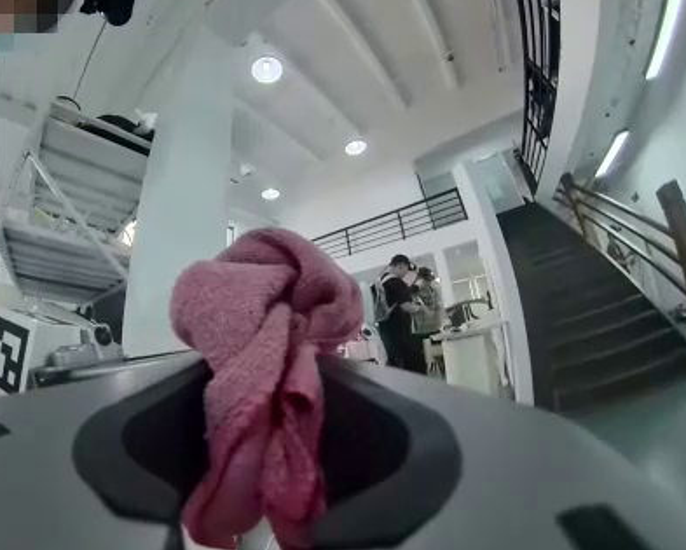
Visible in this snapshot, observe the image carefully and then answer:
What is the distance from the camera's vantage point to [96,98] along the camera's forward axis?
1.12 metres

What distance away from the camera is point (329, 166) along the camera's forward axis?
7547 millimetres

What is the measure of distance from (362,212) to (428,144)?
250.2cm

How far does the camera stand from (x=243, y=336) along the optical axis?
0.08 metres

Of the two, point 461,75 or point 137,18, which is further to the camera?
point 461,75

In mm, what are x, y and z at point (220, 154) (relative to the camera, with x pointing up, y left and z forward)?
(446, 445, 836)

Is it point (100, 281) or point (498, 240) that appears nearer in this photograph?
point (100, 281)

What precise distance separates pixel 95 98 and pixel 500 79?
8.27 meters

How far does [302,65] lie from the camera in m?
4.46

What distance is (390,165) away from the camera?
6841 millimetres

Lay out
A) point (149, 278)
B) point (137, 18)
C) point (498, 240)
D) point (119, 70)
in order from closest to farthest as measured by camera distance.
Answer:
point (149, 278)
point (137, 18)
point (119, 70)
point (498, 240)

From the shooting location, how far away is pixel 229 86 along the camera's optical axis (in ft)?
3.07

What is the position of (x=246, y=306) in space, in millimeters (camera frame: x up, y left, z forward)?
(-11, 31, 83)

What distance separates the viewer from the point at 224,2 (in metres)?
0.81

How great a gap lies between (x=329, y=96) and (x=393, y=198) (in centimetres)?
304.1

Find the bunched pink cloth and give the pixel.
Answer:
(266, 309)

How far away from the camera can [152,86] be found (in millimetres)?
1236

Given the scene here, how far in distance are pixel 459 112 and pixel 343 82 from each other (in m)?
3.13
